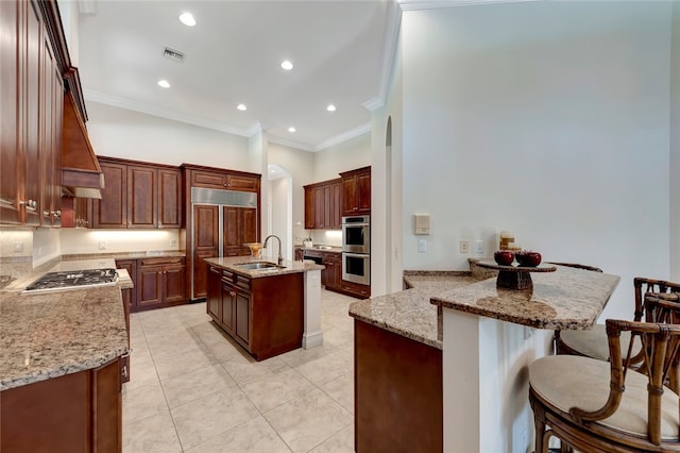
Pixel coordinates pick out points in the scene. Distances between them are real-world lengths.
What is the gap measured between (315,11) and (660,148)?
3.23m

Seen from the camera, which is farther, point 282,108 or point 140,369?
point 282,108

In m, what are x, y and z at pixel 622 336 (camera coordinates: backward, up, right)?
(-1.58, -0.63, 1.60)

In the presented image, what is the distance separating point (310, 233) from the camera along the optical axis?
23.7 ft

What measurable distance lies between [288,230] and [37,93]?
5700 mm

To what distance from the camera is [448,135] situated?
244cm

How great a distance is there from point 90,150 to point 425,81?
302 cm

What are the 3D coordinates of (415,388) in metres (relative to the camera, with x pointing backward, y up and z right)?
(-1.21, -0.71, 0.33)

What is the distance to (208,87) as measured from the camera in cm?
425

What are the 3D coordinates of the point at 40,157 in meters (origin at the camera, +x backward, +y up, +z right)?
(-1.52, 0.38, -1.64)

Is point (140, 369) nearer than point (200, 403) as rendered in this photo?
No

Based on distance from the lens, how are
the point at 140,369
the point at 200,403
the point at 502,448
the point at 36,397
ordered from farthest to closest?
the point at 140,369 > the point at 200,403 > the point at 502,448 > the point at 36,397

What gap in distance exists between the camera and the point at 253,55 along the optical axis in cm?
350

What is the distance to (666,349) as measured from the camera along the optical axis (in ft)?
2.75

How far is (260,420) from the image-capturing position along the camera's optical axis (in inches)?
76.6

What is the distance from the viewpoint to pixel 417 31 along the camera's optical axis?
2469 mm

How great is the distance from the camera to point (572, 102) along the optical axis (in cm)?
228

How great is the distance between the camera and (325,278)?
20.0ft

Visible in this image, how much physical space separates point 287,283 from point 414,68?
2.42 m

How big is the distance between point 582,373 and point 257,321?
2460mm

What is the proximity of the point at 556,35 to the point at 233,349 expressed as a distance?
425cm

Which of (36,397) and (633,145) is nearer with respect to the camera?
(36,397)

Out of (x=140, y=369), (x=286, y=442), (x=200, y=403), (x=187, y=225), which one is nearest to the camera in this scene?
(x=286, y=442)
